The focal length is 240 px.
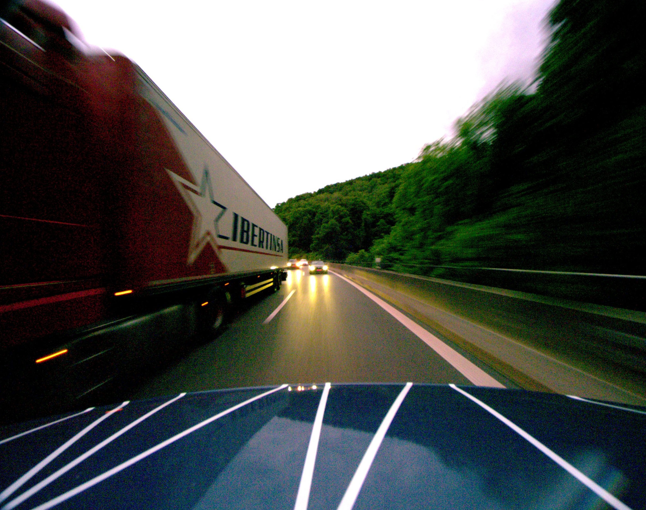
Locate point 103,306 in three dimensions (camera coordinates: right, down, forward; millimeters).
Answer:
(-2258, 532, 2529)

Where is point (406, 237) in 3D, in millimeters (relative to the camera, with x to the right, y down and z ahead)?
(10987, -2294, 31559)

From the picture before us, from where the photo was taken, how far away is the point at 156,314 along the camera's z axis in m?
3.56

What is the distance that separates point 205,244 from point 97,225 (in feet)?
7.13

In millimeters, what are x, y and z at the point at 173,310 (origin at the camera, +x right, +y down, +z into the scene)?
(-2456, 916, 4024)

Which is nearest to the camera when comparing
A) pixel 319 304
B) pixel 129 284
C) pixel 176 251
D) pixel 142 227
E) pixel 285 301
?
pixel 129 284

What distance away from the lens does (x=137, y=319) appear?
3.46 metres

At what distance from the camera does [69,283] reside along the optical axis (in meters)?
2.21

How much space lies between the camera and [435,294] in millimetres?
6253

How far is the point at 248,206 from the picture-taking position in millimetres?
7572

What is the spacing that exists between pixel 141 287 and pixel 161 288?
0.37 meters

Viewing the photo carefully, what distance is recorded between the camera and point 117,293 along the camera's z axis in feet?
9.36

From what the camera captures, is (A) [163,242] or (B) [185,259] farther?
(B) [185,259]

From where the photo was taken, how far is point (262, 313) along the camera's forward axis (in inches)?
307

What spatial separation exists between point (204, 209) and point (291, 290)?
9.25 m

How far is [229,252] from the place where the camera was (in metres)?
5.77

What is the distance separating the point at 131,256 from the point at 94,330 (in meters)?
0.90

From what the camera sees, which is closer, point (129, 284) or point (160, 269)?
point (129, 284)

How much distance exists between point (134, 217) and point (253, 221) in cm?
500

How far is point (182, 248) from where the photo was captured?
3.90m

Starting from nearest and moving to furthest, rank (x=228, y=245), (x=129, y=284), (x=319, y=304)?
(x=129, y=284)
(x=228, y=245)
(x=319, y=304)

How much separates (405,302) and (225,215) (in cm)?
617

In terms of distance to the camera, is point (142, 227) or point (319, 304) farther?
point (319, 304)
